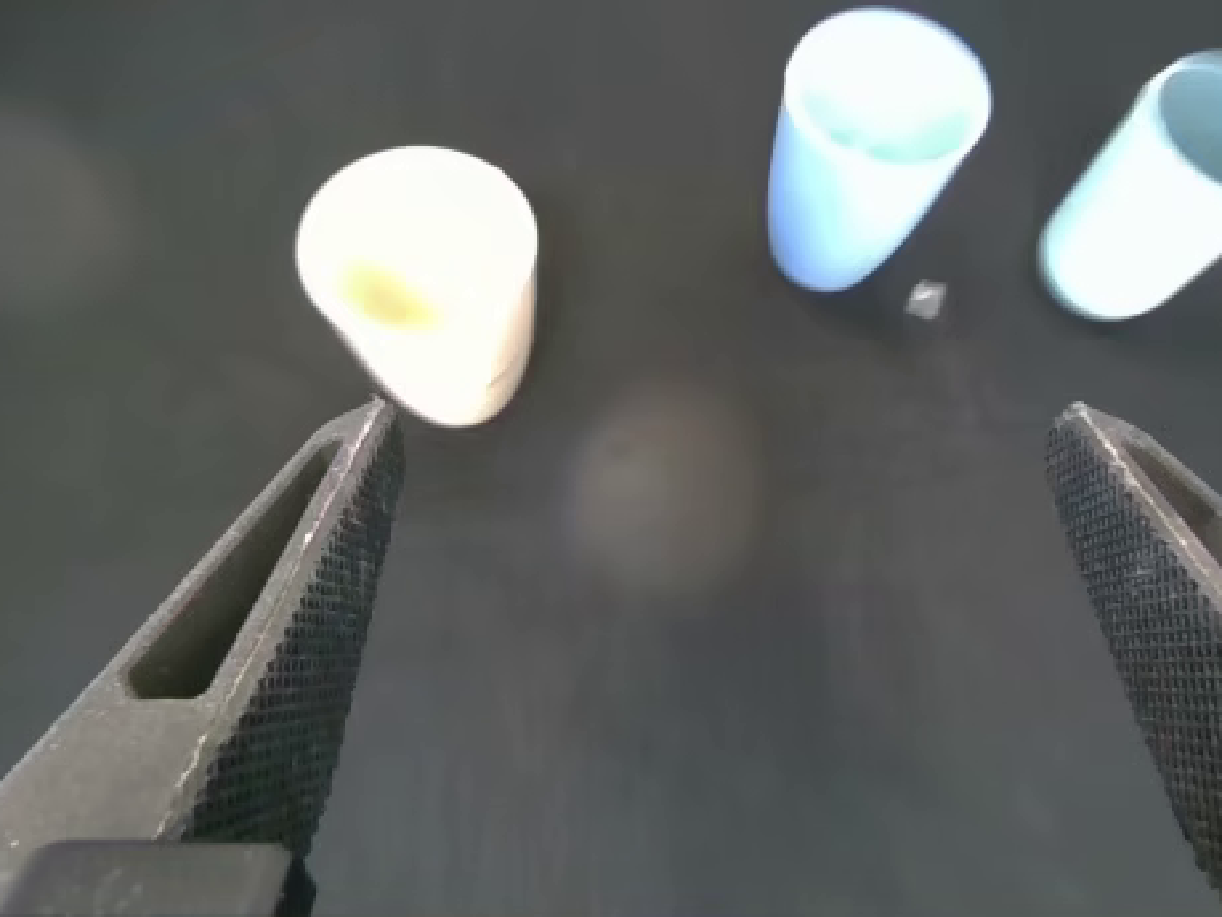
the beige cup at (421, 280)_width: 0.077m.
